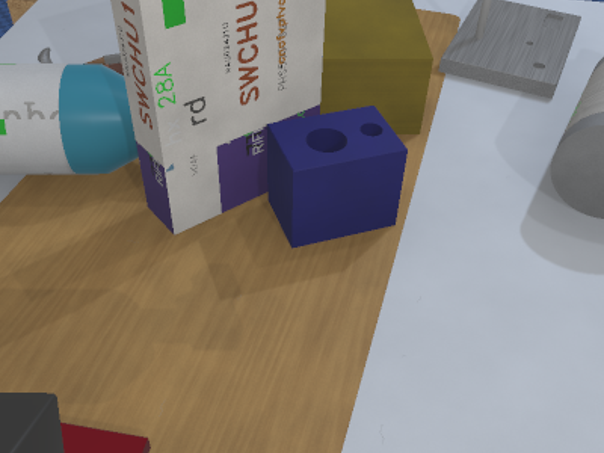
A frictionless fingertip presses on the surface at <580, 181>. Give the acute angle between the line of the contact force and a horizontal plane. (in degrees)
0
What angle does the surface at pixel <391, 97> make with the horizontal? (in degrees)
90
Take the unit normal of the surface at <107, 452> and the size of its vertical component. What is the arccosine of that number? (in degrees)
0
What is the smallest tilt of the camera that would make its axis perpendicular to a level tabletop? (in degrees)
48
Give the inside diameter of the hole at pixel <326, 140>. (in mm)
22
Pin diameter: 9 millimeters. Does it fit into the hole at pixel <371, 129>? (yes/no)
Yes
